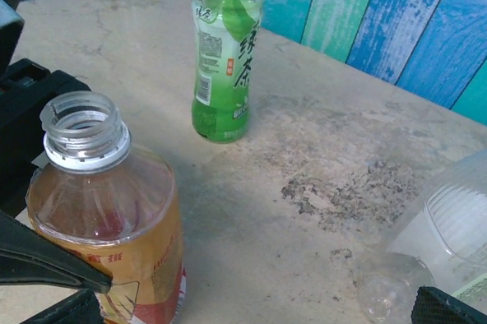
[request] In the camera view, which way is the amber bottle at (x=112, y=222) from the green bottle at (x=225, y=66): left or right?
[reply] left
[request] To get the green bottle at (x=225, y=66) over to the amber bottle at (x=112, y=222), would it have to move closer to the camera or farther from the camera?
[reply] closer
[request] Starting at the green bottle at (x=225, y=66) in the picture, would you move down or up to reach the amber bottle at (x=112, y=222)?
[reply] down
